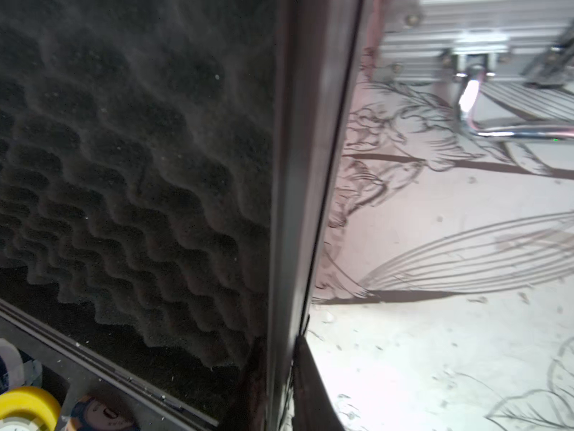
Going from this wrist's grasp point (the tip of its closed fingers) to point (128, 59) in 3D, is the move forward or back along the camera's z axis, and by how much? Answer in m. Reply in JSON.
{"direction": "back", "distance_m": 0.039}

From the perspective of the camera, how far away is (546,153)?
14.9 cm

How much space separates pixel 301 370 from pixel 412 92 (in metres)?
0.179

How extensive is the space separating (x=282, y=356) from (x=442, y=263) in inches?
4.86

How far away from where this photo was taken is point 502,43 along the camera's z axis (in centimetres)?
13.2

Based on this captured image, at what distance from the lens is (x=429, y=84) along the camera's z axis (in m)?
0.169

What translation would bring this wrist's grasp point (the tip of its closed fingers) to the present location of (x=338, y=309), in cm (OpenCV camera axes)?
(3.6, 0.9, 6.4)

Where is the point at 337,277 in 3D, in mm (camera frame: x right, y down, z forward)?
(34, 39, 163)

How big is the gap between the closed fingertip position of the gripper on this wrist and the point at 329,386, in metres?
0.084

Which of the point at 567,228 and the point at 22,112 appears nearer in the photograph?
the point at 22,112

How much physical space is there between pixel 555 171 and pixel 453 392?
0.444ft

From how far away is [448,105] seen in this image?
164 millimetres

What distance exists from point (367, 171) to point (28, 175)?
17.4 cm

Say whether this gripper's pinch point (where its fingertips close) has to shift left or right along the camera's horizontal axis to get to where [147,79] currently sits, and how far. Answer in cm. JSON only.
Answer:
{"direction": "left", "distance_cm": 3.2}

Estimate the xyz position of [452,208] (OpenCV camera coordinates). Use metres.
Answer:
(0.105, -0.005, 0.155)

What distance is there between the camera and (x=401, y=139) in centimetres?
16.8

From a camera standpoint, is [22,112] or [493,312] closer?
[22,112]

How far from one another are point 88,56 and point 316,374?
0.336 ft

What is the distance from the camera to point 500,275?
0.145 m

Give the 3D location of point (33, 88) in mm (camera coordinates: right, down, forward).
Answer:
(-71, -34, 66)

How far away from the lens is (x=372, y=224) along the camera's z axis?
163 mm

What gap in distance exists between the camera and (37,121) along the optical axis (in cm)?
7.3

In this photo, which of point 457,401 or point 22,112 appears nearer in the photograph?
point 22,112

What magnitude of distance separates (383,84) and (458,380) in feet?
0.599

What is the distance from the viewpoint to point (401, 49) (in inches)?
5.73
